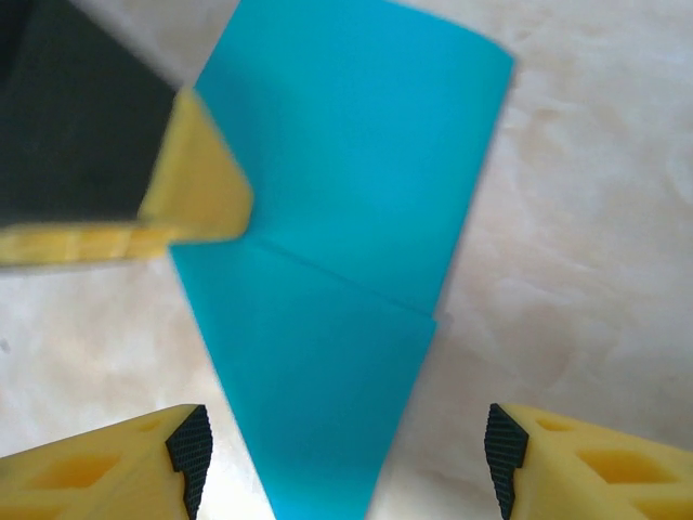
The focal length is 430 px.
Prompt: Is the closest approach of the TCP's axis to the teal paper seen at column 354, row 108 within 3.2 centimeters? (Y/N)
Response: N

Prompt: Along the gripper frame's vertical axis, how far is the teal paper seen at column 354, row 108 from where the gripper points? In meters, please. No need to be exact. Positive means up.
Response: 0.06

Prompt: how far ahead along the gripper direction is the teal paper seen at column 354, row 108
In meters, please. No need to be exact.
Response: 0.09

